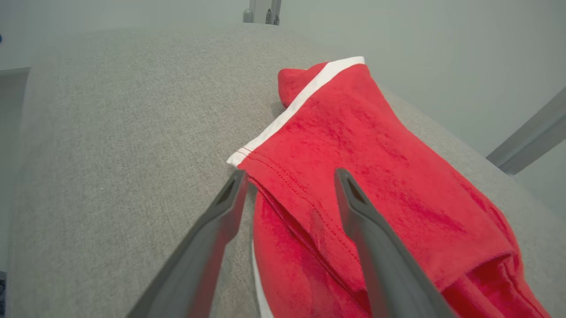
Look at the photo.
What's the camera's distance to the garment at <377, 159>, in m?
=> approximately 0.15 m
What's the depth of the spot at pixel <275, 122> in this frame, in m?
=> approximately 0.18 m
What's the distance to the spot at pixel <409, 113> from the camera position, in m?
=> approximately 0.31 m
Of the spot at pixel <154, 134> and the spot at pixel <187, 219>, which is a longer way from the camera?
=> the spot at pixel <154, 134>
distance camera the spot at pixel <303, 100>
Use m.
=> approximately 0.18 m
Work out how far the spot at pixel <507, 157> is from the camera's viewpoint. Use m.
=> approximately 0.48 m
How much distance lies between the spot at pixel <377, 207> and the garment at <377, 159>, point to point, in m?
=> approximately 0.03 m
